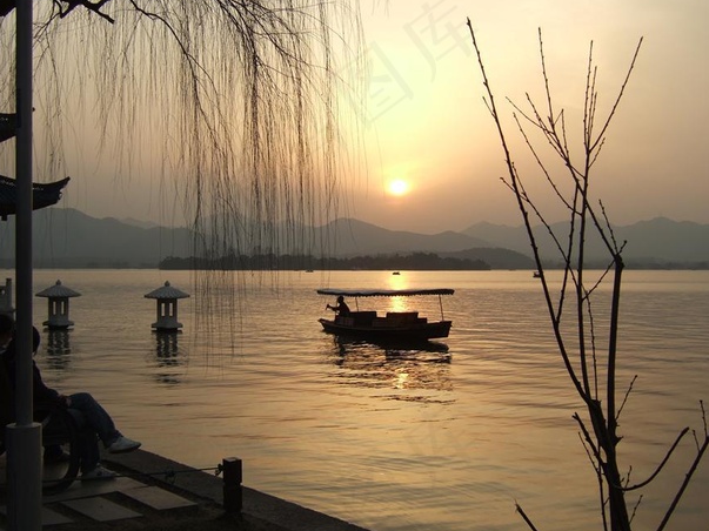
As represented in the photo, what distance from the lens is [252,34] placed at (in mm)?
3905

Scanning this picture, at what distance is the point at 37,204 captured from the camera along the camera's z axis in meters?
17.4

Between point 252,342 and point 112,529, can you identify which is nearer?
point 112,529

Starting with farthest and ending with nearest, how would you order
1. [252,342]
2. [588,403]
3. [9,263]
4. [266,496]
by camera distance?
[252,342]
[266,496]
[9,263]
[588,403]

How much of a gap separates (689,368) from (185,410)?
16.3 m

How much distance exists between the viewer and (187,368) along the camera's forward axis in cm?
2405

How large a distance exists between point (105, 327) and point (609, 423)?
147 ft

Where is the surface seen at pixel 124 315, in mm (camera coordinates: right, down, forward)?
(-16915, 3668, 56893)

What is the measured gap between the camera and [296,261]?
3950 millimetres

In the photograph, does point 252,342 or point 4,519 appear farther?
point 252,342

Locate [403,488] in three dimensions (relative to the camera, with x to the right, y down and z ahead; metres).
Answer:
(0.61, 2.74, 9.60)

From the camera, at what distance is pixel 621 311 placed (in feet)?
181

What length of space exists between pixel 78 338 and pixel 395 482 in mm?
28691

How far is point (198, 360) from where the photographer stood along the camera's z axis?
28.6m

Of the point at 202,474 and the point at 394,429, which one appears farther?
the point at 394,429

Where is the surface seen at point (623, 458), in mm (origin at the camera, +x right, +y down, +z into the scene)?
(4157, 2989, 12130)

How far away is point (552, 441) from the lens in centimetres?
1293

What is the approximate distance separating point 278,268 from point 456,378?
19299mm

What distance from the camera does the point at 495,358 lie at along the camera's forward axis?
92.3 ft

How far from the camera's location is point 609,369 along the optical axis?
1.57 meters

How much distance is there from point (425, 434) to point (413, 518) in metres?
5.67

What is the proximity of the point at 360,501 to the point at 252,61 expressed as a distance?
6.27 m

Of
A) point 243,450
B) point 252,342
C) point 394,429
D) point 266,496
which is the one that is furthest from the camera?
point 252,342
